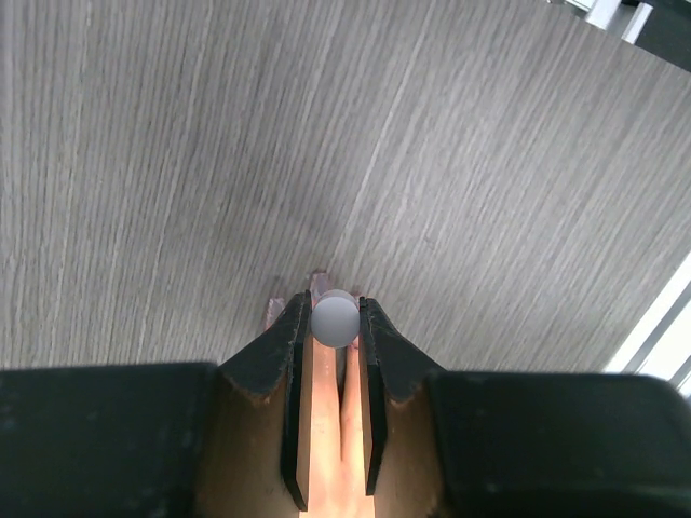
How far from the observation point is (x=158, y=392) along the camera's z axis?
3.6 centimetres

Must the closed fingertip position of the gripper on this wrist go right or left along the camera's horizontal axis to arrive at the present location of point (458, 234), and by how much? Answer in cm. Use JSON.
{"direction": "right", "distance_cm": 5.0}

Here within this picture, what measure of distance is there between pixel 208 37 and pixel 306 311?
0.101 metres

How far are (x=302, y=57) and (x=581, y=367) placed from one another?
0.197 meters

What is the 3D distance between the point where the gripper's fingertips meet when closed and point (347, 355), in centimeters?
4.5

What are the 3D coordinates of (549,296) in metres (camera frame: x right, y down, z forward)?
(0.094, 0.018, 0.196)

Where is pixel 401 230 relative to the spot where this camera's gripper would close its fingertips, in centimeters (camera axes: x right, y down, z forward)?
(2.5, -3.0, 2.9)

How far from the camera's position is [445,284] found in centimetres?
19.0

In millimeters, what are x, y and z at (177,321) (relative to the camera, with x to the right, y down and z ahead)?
(-76, 28, 188)

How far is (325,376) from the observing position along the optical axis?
18.3cm

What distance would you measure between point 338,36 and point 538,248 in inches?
4.76

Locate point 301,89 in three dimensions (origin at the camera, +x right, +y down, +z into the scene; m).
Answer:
(-0.017, -0.062, 0.154)

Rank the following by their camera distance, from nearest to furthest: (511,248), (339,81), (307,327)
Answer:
(307,327) < (339,81) < (511,248)

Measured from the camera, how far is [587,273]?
19.3 centimetres

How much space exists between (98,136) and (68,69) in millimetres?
23

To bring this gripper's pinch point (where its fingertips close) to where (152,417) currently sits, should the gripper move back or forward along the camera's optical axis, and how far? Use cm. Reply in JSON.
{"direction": "back", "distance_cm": 11.4}

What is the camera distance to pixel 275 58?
0.150 metres

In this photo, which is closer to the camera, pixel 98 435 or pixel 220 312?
pixel 98 435

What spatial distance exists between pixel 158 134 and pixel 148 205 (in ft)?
0.094

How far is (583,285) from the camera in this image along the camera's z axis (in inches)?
7.69

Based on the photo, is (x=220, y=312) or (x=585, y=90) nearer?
(x=585, y=90)

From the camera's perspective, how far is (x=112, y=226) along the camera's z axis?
0.169 metres

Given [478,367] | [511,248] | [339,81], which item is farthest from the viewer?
[478,367]

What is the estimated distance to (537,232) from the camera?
0.601 ft

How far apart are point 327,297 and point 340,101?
0.075 m

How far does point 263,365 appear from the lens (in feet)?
0.281
